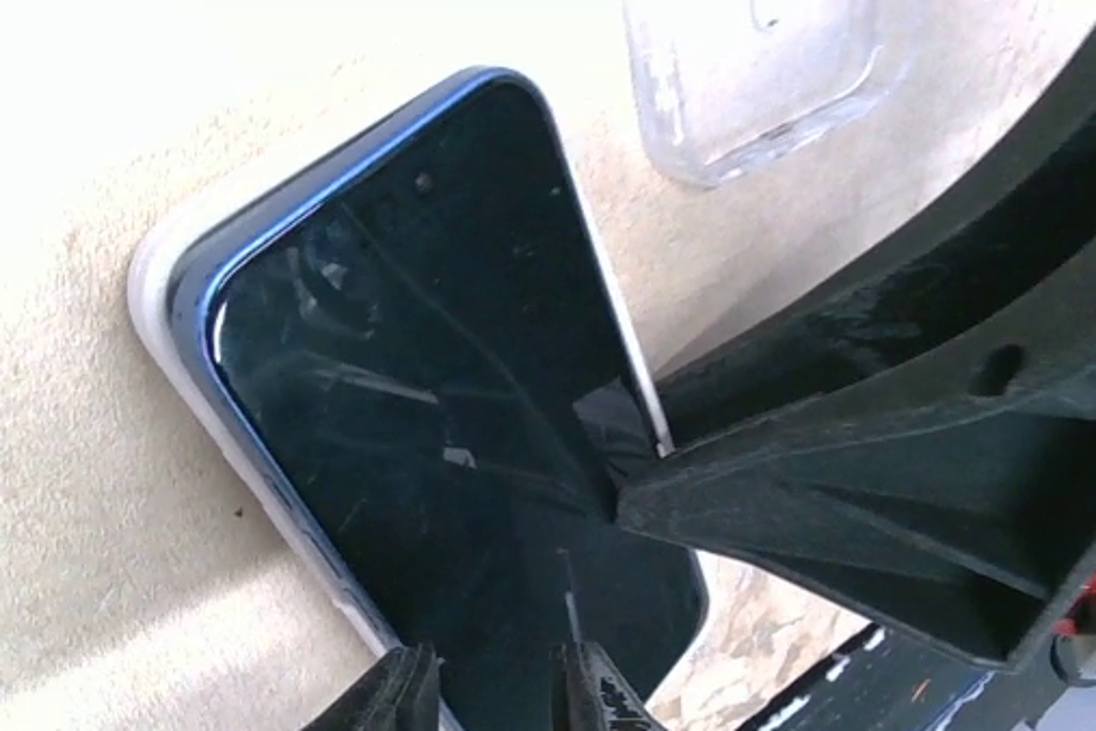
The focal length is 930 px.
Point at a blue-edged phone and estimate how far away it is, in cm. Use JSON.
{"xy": [375, 310], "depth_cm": 14.2}
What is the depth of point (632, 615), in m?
0.206
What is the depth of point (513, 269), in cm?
15.4
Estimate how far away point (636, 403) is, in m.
0.182
